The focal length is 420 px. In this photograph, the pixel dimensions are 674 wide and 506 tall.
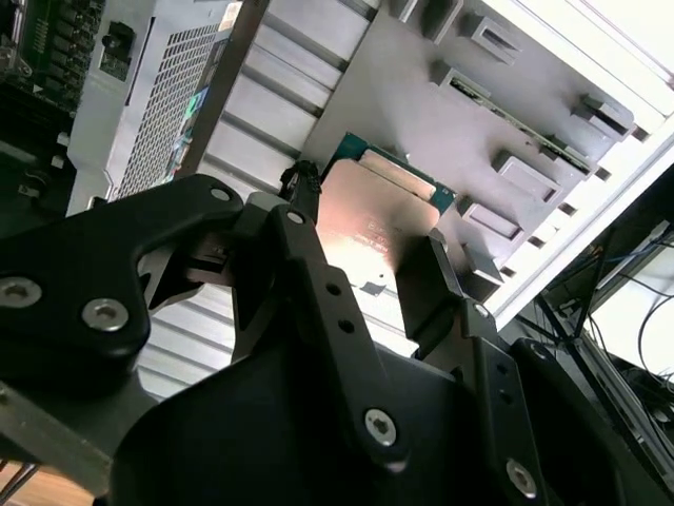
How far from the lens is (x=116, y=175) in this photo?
0.635ft

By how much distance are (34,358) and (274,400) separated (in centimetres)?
3.5

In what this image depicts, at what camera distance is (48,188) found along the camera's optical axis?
0.312 metres

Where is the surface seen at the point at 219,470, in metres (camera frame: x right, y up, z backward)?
(-0.015, -0.029, -0.055)

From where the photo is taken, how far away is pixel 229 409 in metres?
0.063

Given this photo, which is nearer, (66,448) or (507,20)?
(66,448)

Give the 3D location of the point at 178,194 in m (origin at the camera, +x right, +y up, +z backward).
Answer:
(-0.038, 0.013, -0.101)

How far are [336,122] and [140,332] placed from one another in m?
0.288

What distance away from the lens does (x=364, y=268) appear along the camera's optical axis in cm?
16.3

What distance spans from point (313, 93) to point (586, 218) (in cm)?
26.9

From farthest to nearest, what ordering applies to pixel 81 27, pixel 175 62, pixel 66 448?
1. pixel 81 27
2. pixel 175 62
3. pixel 66 448

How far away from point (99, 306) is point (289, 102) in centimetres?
28.8

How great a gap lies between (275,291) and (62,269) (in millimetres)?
42

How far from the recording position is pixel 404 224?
0.499ft

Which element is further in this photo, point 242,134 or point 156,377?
point 156,377

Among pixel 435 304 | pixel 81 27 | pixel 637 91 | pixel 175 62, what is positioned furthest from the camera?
pixel 637 91

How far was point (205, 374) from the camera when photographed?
1.598 ft

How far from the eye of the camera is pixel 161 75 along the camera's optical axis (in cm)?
18.9

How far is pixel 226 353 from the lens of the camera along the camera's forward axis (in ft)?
1.540

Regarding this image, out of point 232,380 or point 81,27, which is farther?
point 81,27

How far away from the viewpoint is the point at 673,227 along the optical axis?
1.036 m

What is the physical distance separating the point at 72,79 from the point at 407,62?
0.244m

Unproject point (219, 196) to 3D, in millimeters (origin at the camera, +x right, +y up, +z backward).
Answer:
(-30, 14, -109)
